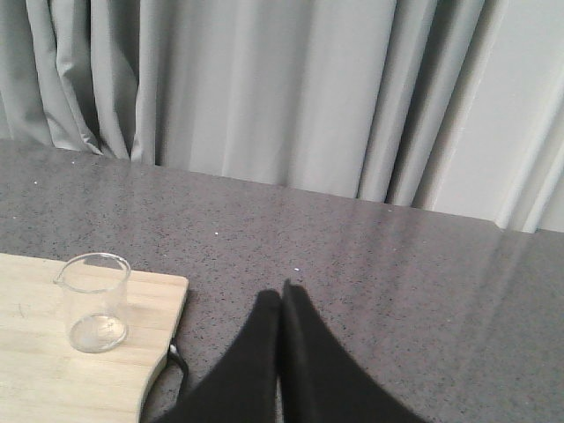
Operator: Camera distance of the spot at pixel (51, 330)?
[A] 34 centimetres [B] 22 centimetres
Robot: [A]
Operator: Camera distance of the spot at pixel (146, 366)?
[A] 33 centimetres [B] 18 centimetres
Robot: [A]
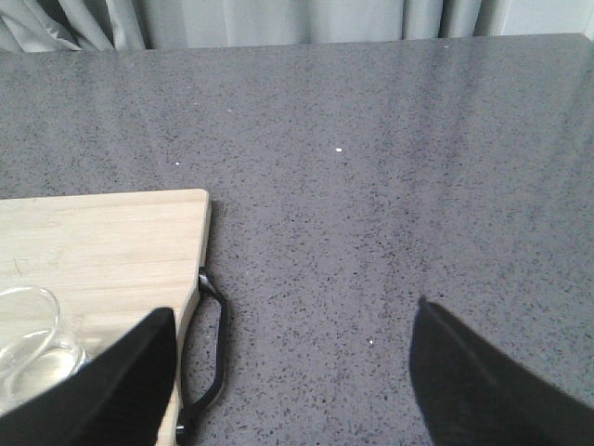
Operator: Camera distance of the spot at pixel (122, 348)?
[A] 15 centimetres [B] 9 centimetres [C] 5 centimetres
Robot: [B]
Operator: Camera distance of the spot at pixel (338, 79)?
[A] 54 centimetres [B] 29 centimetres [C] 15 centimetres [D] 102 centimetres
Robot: [A]
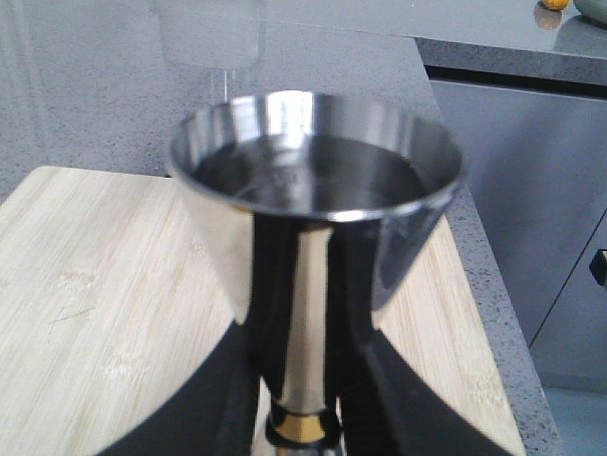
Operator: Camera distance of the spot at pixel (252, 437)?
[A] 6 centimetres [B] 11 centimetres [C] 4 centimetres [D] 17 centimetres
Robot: [B]
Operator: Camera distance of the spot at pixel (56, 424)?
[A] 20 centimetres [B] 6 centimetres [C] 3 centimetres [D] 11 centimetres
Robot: [A]
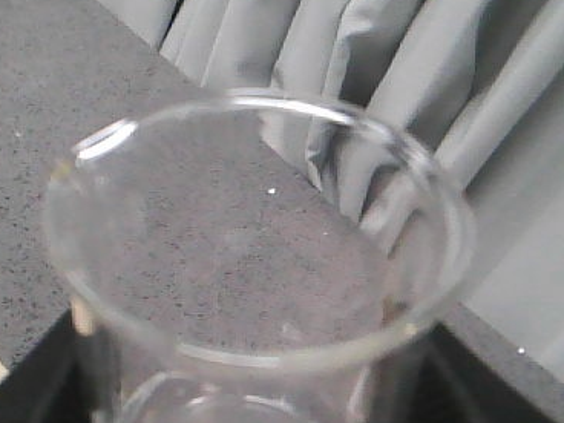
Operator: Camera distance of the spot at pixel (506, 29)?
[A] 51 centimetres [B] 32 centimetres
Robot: [A]
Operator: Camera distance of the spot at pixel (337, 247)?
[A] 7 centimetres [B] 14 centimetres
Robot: [B]
